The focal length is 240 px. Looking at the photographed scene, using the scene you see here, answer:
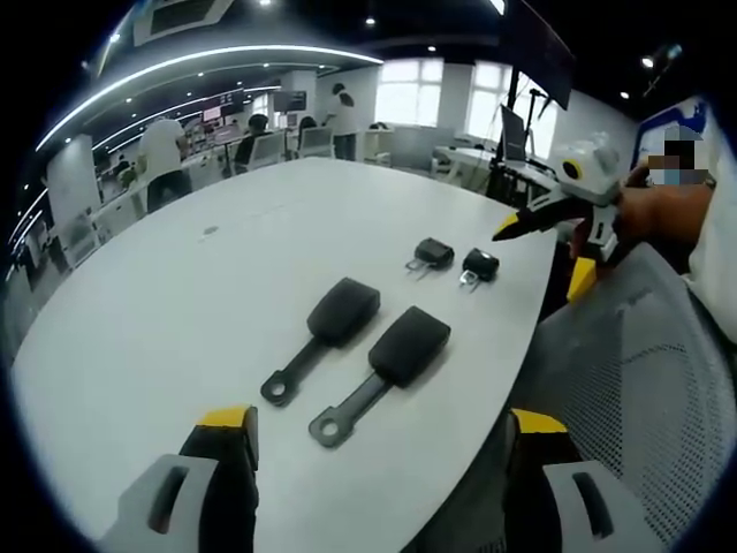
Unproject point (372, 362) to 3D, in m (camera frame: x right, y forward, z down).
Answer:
(-0.004, 0.203, 0.060)

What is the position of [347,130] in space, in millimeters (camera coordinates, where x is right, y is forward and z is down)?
(-406, 2769, -2179)

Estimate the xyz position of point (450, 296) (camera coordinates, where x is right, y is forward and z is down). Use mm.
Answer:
(93, 300, 6)

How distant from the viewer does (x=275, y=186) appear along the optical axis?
1.962ft

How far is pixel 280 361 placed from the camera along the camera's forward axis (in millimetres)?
211

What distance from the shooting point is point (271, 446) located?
147 mm

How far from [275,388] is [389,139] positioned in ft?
12.354

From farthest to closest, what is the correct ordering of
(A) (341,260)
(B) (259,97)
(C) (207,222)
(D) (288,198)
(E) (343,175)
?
(B) (259,97) → (E) (343,175) → (D) (288,198) → (C) (207,222) → (A) (341,260)

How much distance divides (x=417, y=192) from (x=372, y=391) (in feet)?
1.756

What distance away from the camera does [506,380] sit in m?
0.210

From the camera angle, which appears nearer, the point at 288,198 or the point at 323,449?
the point at 323,449

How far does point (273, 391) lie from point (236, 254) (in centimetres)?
24.6

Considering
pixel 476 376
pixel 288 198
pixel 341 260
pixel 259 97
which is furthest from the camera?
pixel 259 97

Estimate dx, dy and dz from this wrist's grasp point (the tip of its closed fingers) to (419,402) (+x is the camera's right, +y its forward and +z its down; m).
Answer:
(0.033, 0.077, 0.036)

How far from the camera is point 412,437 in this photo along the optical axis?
0.168 metres

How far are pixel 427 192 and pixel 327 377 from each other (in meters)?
0.555

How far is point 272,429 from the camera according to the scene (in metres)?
0.159

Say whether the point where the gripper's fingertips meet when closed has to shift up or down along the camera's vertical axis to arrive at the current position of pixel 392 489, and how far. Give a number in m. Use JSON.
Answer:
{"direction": "down", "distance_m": 0.084}

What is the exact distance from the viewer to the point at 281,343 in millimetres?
226

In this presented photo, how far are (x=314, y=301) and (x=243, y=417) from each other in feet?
0.642

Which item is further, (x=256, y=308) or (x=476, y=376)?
(x=256, y=308)

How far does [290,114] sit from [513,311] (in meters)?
4.316

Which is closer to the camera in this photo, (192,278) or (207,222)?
(192,278)

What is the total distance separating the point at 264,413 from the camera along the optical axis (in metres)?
0.168

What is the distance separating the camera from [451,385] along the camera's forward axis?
0.677 ft

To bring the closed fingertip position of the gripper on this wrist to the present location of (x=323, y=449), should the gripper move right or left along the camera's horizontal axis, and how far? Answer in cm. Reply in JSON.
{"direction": "left", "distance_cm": 4.5}

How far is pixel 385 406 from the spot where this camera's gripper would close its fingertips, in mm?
81
